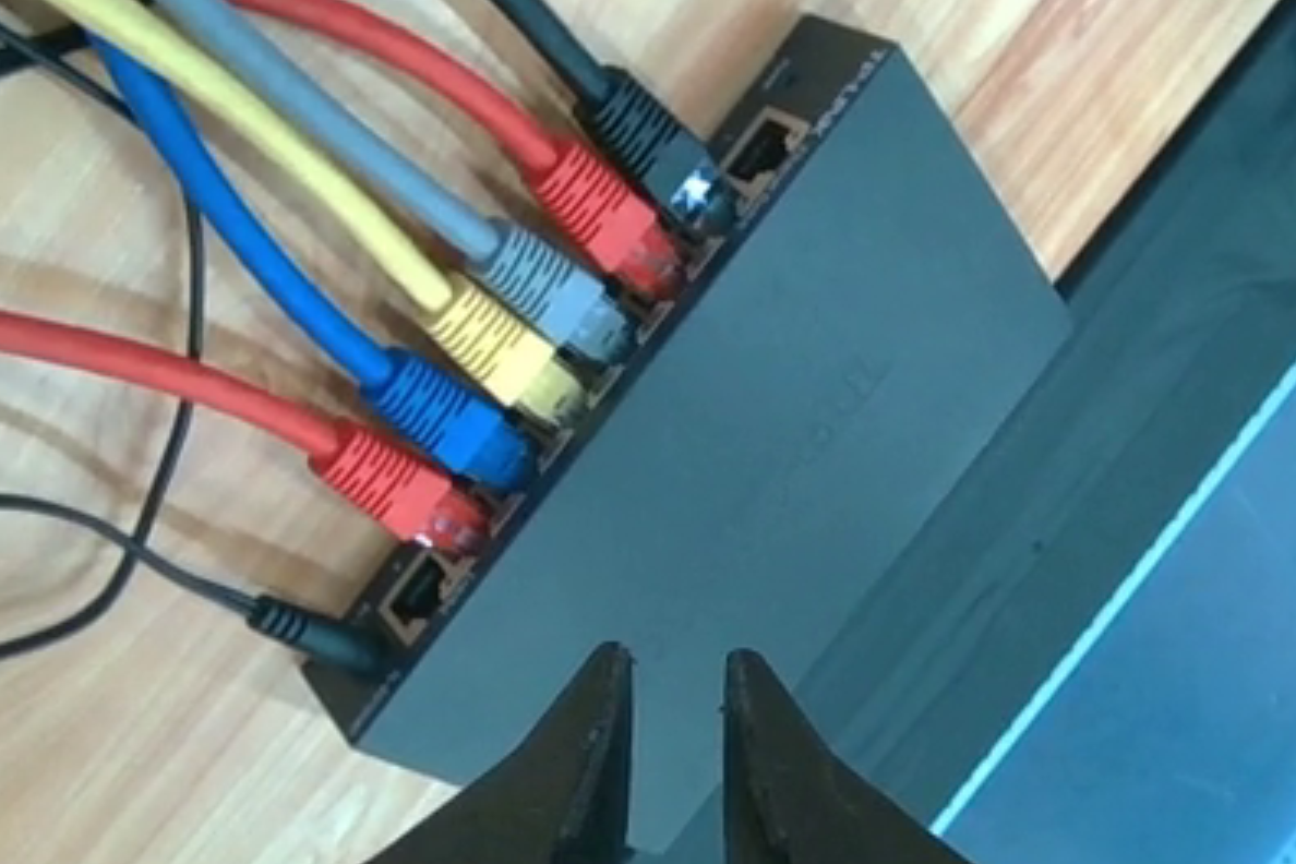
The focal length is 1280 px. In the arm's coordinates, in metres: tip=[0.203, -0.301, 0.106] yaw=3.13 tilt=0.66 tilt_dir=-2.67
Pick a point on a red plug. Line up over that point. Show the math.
Red plug: at (584, 198)
Where the gripper would land: (381, 394)
Gap right in the image ≈ 0.040 m
Gap up in the image ≈ 0.025 m
Image right, in the arm's axes = (cos(yaw), sin(yaw)) = (cos(3.13), sin(3.13)) = (-1.000, 0.012)
Image up, in the arm's axes = (-sin(yaw), cos(yaw)) = (-0.012, -1.000)
Move = gap right × image right + gap up × image up = 0.040 × (-1.000, 0.012) + 0.025 × (-0.012, -1.000) = (-0.040, -0.025) m
Goal = tip + move = (0.203, -0.301) + (-0.040, -0.025) = (0.163, -0.326) m
Length of the move = √((-0.040)² + (-0.025)²) = 0.047 m
Lined up before moving (within 0.02 m)? 0.047 ≥ 0.02, so no
